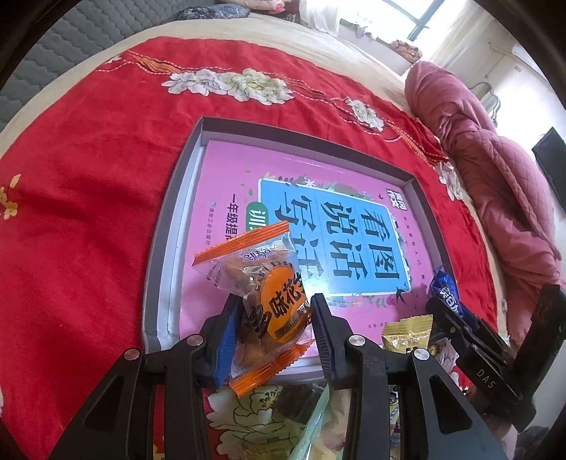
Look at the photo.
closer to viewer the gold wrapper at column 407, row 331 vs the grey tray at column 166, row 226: the gold wrapper
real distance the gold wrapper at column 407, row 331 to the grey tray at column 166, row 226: 17.1 cm
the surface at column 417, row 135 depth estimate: 38.0 cm
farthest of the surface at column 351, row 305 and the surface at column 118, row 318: the surface at column 351, row 305
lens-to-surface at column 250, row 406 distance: 11.5 cm
